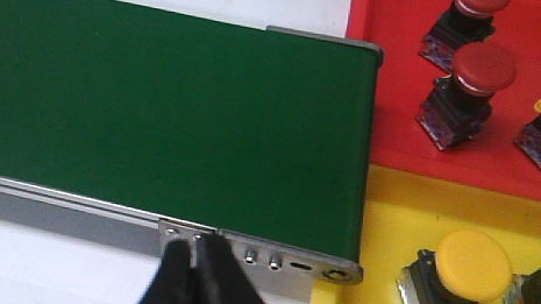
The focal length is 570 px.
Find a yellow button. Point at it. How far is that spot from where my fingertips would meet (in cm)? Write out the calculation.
Where the fingertips would meet: pixel (207, 283), depth ≈ 11.7 cm
Yellow button: pixel (474, 267), depth ≈ 29.2 cm
Ahead = object depth - fingertip depth = 29.2 - 11.7 = 17.5 cm
Right of the fingertips ≈ 13.9 cm
Down from the fingertips ≈ 3.9 cm
Straight-line distance = √(ahead² + right² + down²) = √(17.5² + 13.9² + 3.9²) = 22.7 cm
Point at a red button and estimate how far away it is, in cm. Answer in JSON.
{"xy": [484, 66], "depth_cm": 36.0}
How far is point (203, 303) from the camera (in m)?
0.088
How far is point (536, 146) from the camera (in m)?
0.399
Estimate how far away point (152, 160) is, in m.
0.334
